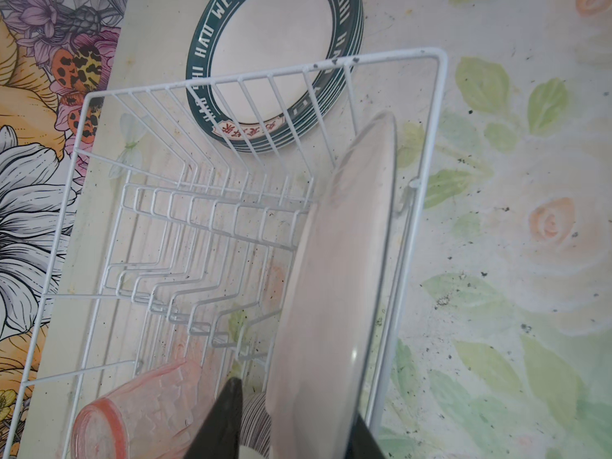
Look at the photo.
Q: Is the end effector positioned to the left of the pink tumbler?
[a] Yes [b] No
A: b
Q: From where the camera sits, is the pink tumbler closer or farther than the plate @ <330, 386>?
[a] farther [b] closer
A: a
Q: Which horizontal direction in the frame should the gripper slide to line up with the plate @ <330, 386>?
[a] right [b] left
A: a
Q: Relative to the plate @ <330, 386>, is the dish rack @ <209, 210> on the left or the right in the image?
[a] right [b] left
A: b
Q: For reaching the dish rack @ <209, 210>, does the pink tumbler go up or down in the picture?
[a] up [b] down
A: a
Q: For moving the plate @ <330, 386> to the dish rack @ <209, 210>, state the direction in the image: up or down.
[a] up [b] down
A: a
